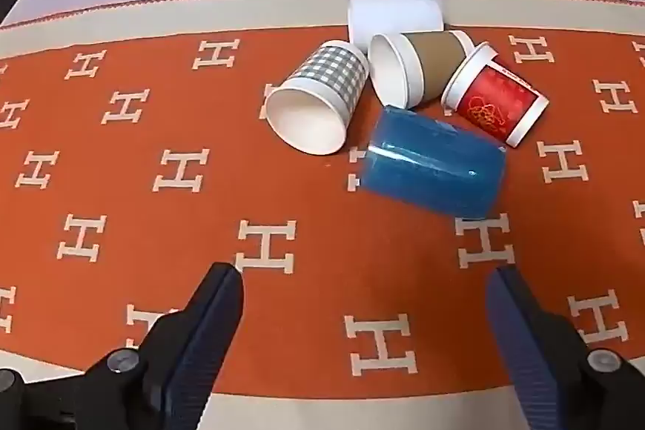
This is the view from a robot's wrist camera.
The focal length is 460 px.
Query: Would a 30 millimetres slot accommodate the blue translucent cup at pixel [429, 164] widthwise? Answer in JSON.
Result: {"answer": false}
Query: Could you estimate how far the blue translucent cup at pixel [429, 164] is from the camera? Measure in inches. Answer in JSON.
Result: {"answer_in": 13.3}
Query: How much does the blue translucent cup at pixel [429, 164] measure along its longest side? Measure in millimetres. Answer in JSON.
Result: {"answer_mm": 105}
